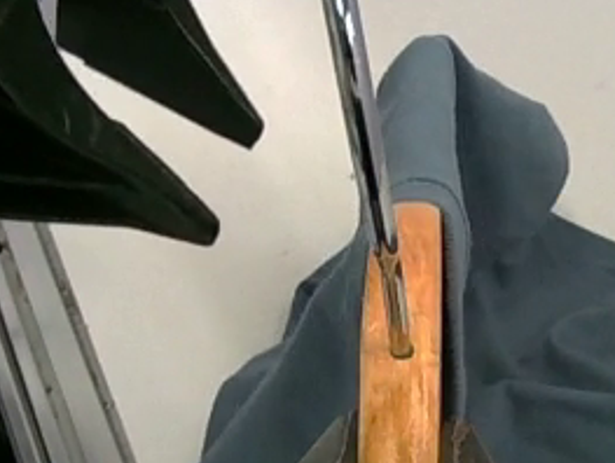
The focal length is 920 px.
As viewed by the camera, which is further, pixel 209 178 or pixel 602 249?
pixel 209 178

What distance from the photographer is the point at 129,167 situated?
297mm

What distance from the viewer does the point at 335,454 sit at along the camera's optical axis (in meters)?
0.123

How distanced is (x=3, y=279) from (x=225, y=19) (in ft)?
0.927

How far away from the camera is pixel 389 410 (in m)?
0.119

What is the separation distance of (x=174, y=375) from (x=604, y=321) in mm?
272

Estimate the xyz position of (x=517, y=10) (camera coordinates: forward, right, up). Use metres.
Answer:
(0.762, 0.174, 0.181)

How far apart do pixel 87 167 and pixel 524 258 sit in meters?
0.360

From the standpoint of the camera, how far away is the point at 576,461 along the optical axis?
497 millimetres

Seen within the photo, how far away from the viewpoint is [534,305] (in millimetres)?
573

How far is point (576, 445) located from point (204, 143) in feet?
1.184

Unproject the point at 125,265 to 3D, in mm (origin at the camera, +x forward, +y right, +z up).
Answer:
(649, -122, -25)

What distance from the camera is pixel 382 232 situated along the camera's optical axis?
4.75 inches

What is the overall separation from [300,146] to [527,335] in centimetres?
23.5

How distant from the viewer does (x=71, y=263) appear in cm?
65.7

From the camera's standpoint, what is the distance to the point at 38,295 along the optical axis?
656 millimetres

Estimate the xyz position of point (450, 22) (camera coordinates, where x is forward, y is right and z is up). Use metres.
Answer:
(0.763, 0.118, 0.170)

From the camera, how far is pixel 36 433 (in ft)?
1.917
